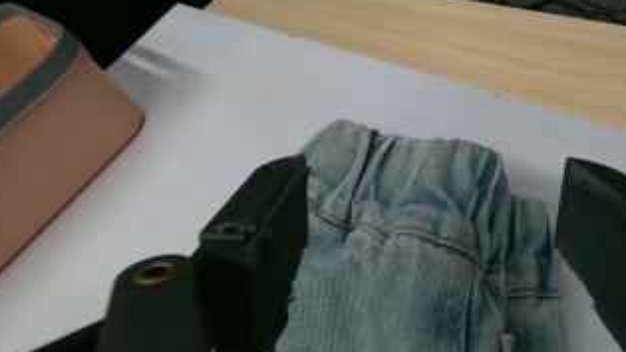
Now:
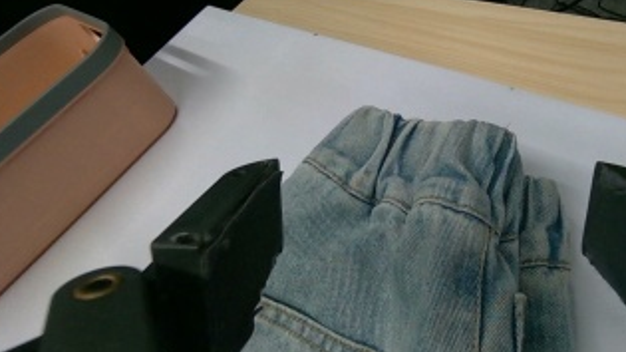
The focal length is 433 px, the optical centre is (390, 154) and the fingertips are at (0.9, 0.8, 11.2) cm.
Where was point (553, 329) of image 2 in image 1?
out of view
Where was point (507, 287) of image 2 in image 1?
[494, 327]
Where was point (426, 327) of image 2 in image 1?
out of view
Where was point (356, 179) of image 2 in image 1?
[329, 203]
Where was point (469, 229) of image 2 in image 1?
[452, 265]
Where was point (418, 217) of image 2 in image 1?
[395, 250]
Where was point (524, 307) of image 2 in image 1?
[512, 349]
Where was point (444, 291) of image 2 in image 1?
[424, 337]
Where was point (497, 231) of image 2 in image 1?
[482, 264]
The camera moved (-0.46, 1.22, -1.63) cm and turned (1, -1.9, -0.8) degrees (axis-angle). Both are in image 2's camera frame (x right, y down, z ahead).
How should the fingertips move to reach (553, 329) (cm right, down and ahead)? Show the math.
Match in image 1: out of view, so can't triangulate
Depth ≈ 17.0 cm
Right of the camera = (x - centre x) * depth / focal length = (553 - 390) * 17.0 / 433 = 6.4 cm
Down from the camera = (y - centre y) * depth / focal length = (329 - 154) * 17.0 / 433 = 6.9 cm
From the fingertips = (right, down, depth) - fingertips = (6.4, 6.9, 17.0) - (0.9, 0.8, 11.2) = (5.5, 6.1, 5.8) cm
Is that point where the fingertips would close? no
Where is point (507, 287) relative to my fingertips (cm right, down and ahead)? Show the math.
Match in image 1: (494, 327)
Lens distortion: small
Without the rotation = (494, 327) rotated by (-1, 1.9, 0.8) degrees = (508, 339)
Shift in y = 339 - 287 = 52 px
Pixels from centre = 339 - 154 = 185 px
Depth = (focal length * move down - pixels from centre * move ahead) / shift = (433 * 1.22 - 185 * (-1.63)) / 52 = (528.26 - (-301.55)) / 52 = 829.81 / 52 = 16.0 cm
Right of the camera = (x - centre x) * depth / focal length = (507 - 390) * 16.0 / 433 = 4.3 cm
Down from the camera = (y - centre y) * depth / focal length = (287 - 154) * 16.0 / 433 = 4.9 cm
From the fingertips = (right, down, depth) - fingertips = (4.3, 4.9, 16.0) - (0.9, 0.8, 11.2) = (3.4, 4.1, 4.8) cm
Is that point where the fingertips would close? no
